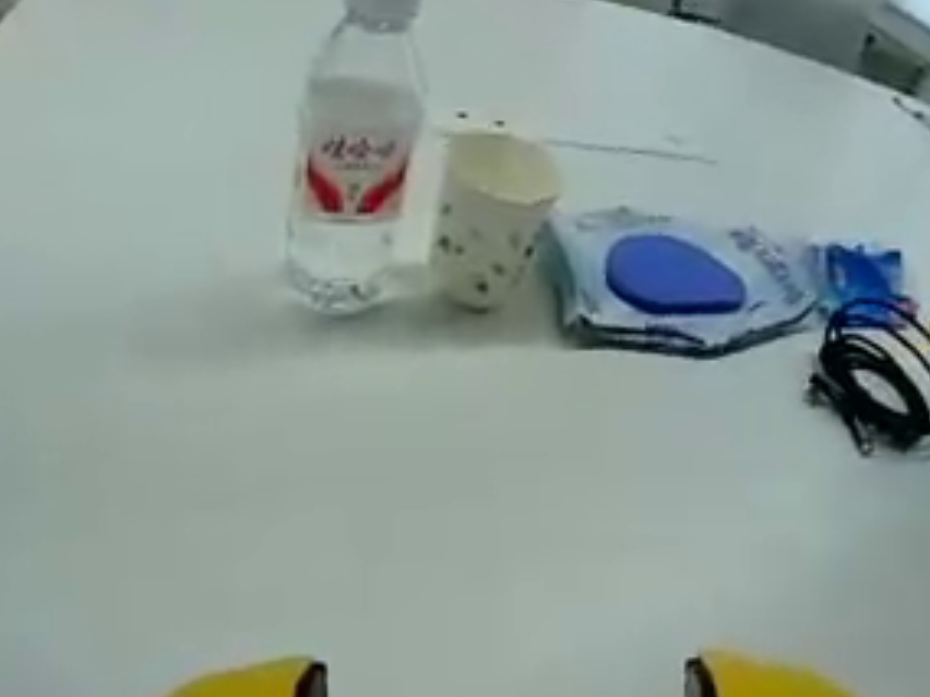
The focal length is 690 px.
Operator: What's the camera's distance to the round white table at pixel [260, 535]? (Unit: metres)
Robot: 0.254 m
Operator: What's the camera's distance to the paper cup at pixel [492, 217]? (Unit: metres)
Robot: 0.336 m
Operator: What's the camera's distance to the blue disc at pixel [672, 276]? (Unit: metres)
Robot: 0.447 m
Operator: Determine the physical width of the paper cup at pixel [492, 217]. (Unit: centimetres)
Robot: 5.1 cm
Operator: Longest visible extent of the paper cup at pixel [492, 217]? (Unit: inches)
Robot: 3.9 in
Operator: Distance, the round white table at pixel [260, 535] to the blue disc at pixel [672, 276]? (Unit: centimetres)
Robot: 30.9 cm
